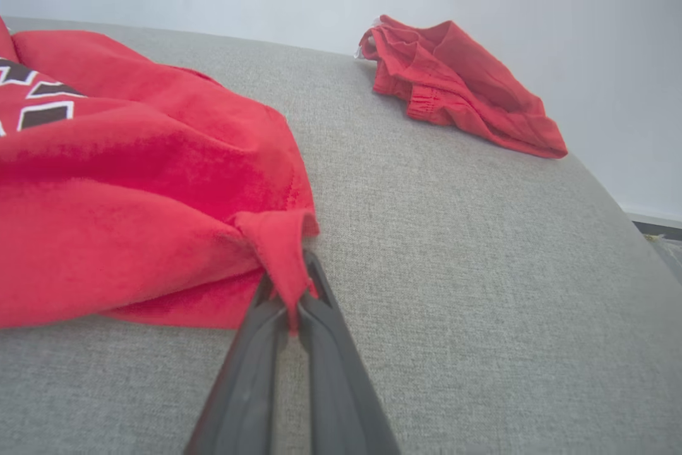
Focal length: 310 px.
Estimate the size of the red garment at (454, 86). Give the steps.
Physical size ≈ 19.2 cm
Edges: (374, 26), (548, 157)
Size in pixels = √((548 - 374)² + (157 - 26)²) = 218 px
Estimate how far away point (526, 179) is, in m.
0.229
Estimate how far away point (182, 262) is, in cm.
11.8
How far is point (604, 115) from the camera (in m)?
0.568
